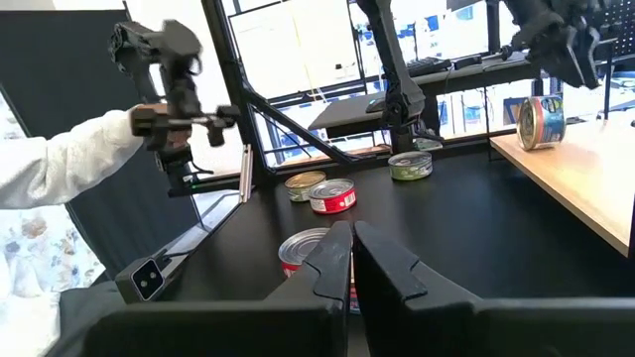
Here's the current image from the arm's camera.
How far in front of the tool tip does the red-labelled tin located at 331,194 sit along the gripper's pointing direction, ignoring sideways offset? around 418 millimetres
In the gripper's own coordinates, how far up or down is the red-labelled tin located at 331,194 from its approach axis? down: 163 millimetres
